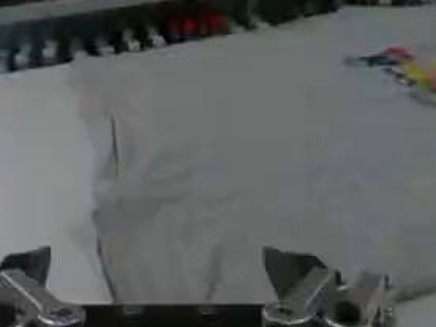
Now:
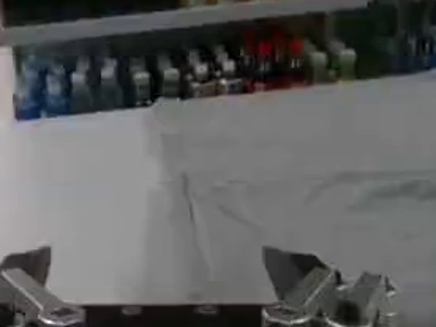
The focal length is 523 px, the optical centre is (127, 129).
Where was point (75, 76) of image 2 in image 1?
[18, 57]
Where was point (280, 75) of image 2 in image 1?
hidden
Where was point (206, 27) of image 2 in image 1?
[137, 8]
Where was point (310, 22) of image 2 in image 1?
out of view
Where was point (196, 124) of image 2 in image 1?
[103, 71]
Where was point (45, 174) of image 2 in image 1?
out of view
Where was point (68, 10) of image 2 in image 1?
out of view
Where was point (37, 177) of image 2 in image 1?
out of view
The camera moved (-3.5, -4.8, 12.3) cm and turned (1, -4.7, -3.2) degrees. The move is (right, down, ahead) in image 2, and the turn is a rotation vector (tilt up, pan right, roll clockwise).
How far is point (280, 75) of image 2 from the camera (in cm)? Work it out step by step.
In image 1: hidden, so can't triangulate
Depth ≈ 127.0 cm
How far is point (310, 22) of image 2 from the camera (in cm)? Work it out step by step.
In image 1: out of view, so can't triangulate
Depth ≈ 141.6 cm
